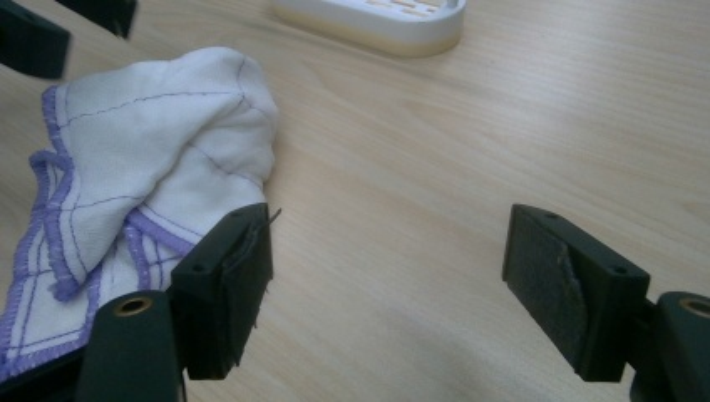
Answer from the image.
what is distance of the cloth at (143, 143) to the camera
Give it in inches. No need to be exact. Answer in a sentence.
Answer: The camera sees the cloth at (143, 143) at a depth of 6 in.
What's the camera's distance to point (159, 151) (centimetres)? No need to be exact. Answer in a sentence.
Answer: The range from the camera to point (159, 151) is 16 cm.
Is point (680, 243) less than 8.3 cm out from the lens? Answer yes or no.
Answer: no
